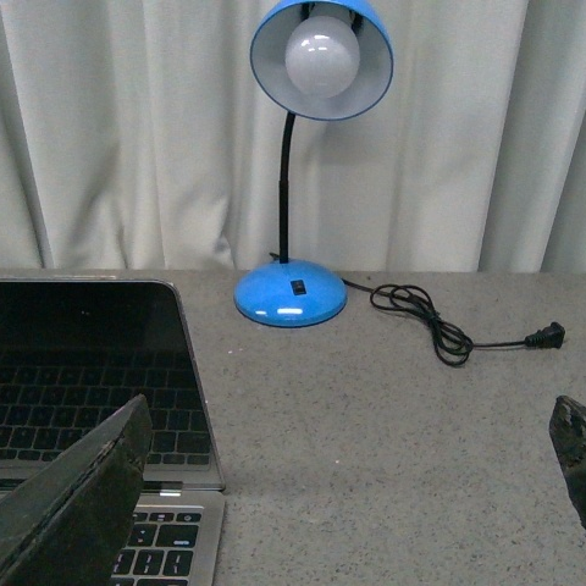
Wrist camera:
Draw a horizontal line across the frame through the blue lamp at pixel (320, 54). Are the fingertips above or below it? Below.
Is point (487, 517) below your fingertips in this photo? Yes.
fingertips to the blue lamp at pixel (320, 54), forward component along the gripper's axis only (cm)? 33.7 cm.
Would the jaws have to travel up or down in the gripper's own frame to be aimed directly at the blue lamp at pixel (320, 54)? Up.
